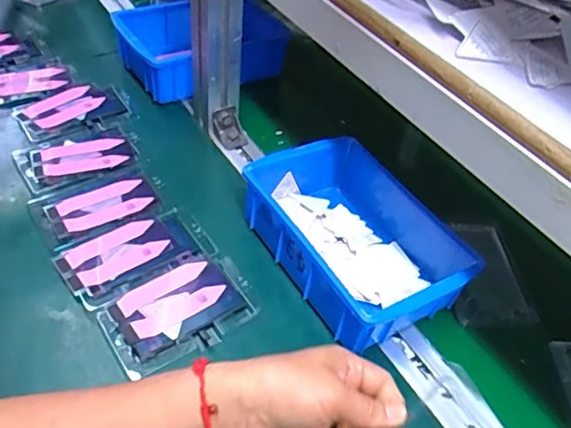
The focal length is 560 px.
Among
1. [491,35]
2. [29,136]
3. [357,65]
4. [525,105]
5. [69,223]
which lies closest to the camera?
[525,105]

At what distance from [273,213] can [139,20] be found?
0.370 metres

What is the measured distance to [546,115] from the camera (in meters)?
0.339

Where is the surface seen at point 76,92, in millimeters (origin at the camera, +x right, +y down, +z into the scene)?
(-251, -146, 669)

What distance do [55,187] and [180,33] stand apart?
308 millimetres

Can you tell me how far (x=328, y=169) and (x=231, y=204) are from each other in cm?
10.9

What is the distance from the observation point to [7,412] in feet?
1.121

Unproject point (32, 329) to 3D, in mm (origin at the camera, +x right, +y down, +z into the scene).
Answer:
(-209, 95, 459)

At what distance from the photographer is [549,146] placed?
1.061 feet

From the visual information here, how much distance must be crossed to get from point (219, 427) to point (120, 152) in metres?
0.350

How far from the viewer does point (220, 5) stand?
55.3cm

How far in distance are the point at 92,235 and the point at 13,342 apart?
11.7 cm

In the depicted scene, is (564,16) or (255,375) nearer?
(255,375)

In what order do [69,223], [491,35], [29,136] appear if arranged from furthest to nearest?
1. [29,136]
2. [69,223]
3. [491,35]

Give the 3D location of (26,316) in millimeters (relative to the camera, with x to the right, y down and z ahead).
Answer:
(-217, 86, 467)

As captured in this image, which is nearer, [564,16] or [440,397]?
[564,16]

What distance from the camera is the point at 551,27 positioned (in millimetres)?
400

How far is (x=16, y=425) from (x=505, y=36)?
0.407 metres

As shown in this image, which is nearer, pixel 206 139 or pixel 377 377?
pixel 377 377

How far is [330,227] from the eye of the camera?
21.36 inches

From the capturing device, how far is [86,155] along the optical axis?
0.595 m

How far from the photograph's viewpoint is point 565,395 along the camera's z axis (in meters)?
0.456

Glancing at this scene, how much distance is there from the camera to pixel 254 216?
53.2 cm
